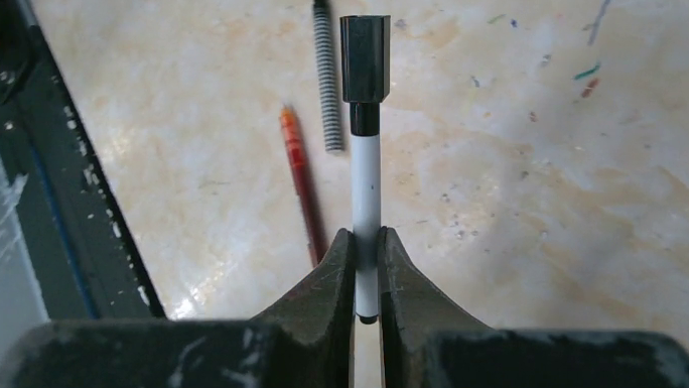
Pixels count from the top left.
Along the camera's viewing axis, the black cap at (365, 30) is 0.12 meters out.
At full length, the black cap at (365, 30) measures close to 0.02 meters.
